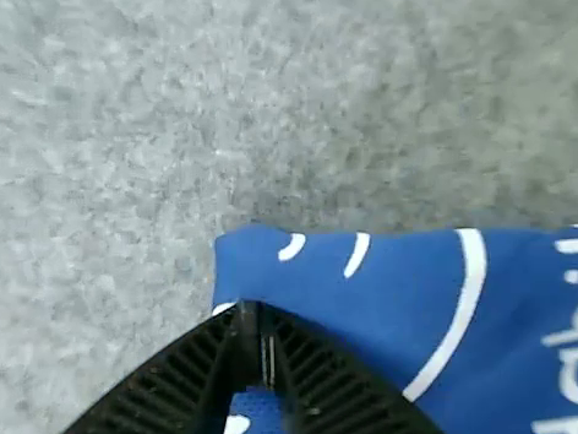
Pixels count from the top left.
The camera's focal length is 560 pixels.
Q1. Depth reading at pixel (525, 336) in millimetres? Roughly is fine. Number only.
A1. 130

Q2. Say which is nearer to the lens: pixel (236, 365) or pixel (494, 207).
A2. pixel (236, 365)

Q3. Distance of pixel (421, 161) from the lens in millimetres? Roughly is fine. Number only.
A3. 139

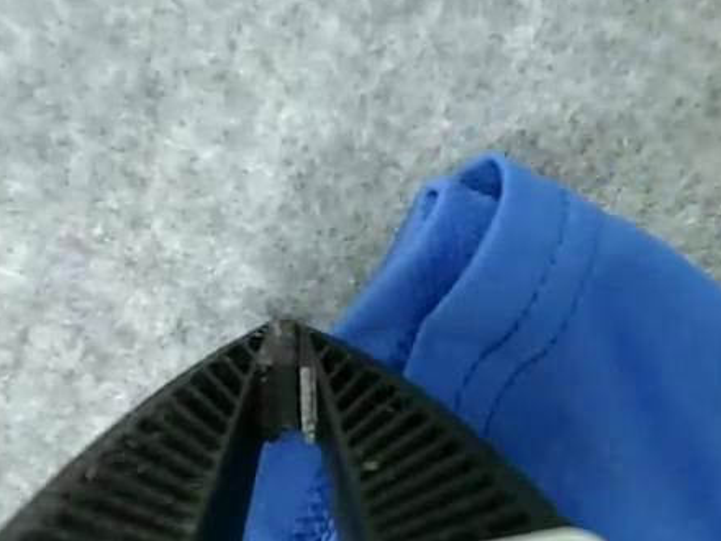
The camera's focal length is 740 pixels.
Q4. Depth reading at pixel (457, 495) in millimetres? Roughly is fine. Number only.
A4. 91

Q5. Say which is nearer to the lens: pixel (435, 489) or pixel (9, 472).
A5. pixel (435, 489)

Q6. Distance of pixel (204, 320) from the lens in millimetres? Roughly is fine. Number only.
A6. 155

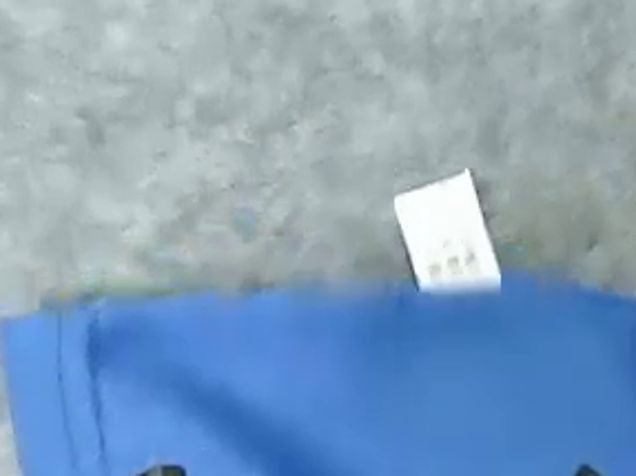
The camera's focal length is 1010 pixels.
Q7. Depth reading at pixel (109, 125) in millimetres? Roughly is fine. Number only.
A7. 191

Q8. Distance of pixel (353, 218) from the lens in millimetres? Roughly is fine. Number only.
A8. 192

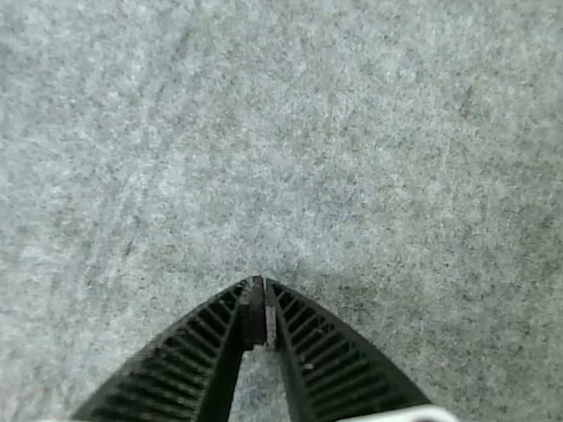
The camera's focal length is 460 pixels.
Q9. Depth reading at pixel (365, 272) in millimetres? Roughly is fine. Number only.
A9. 146

Q10. Distance of pixel (446, 110) from the lens in millimetres? Roughly is fine. Number only.
A10. 148

